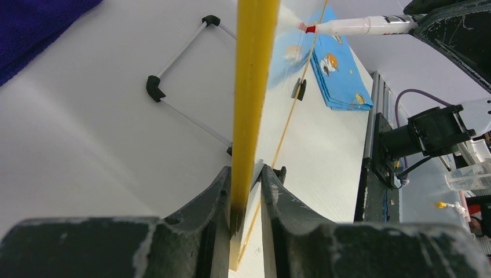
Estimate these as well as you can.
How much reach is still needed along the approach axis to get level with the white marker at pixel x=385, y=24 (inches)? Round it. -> 2 in in the pointing direction.
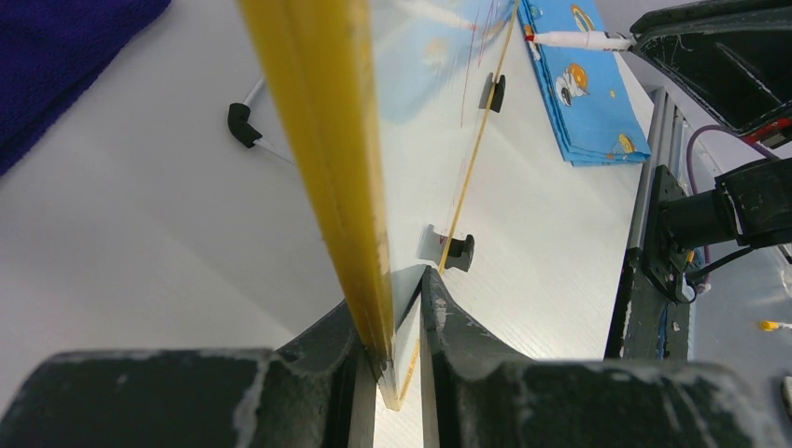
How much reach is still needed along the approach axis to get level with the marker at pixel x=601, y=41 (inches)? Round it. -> 6 in in the pointing direction.
